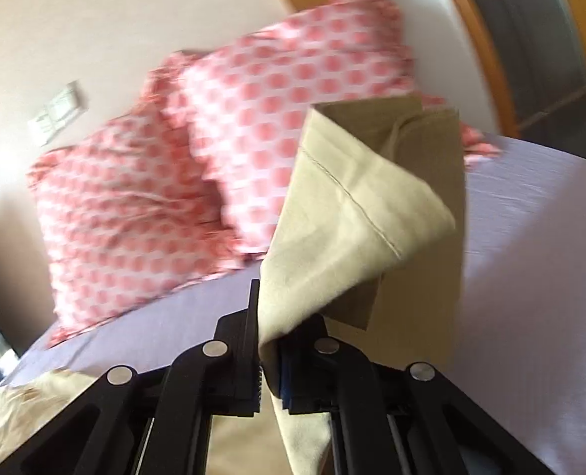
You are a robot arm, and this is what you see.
(1) camera to the spot at pixel (278, 302) distance pls
Options: 8.5 cm | 12.7 cm
Solution: 8.5 cm
(2) In this picture, how far from the camera is the spot at pixel (479, 19)?
Options: 48.9 cm | 78.9 cm
Solution: 48.9 cm
(3) Depth to the spot at pixel (21, 100), please.
Options: 114.8 cm | 52.2 cm
Solution: 52.2 cm
(4) How much distance lies between the spot at pixel (21, 100) and the spot at pixel (479, 19), point to point?
Options: 119.9 cm | 218.6 cm
Solution: 119.9 cm
(5) Estimate the distance from the camera to the spot at pixel (349, 277).
Options: 7.8 cm | 17.0 cm
Solution: 7.8 cm
